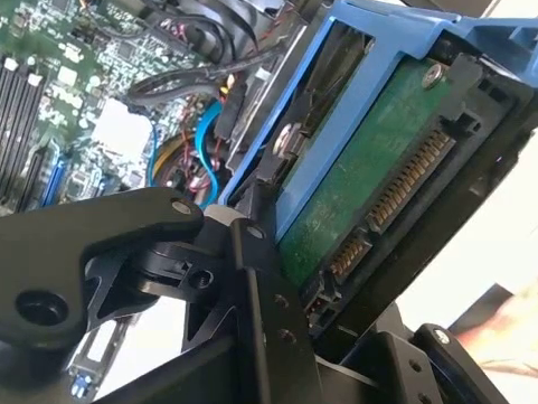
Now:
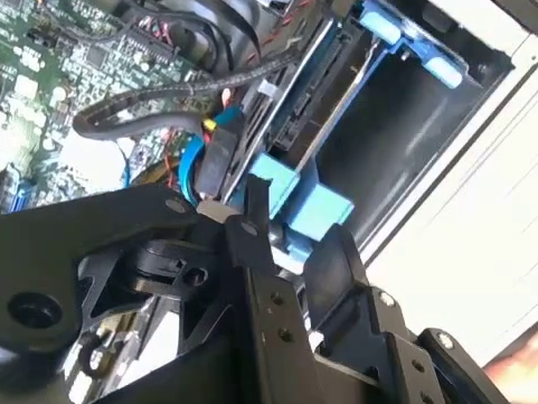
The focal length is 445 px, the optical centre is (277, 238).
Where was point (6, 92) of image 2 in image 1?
[50, 80]
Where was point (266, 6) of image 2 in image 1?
[262, 11]
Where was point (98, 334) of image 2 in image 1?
hidden
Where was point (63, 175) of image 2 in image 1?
[94, 149]
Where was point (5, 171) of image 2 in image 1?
[46, 147]
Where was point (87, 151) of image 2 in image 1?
[116, 129]
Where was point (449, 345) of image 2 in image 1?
on the gripper
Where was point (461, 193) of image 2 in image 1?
hidden
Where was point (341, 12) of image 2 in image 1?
[308, 18]
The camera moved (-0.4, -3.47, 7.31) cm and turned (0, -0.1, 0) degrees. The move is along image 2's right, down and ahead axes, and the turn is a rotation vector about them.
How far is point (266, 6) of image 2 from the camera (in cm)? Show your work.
Same point in image 1: (262, 11)
Lens distortion: small
Corrected for the turn = (262, 11) rotated by (0, 0.1, 0) degrees = (263, 11)
Disparity in y = 11 - 6 = 5 px, too small to triangulate
Depth: about 21.8 cm
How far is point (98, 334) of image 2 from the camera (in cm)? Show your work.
Same point in image 1: hidden, so can't triangulate
Depth: about 40.5 cm
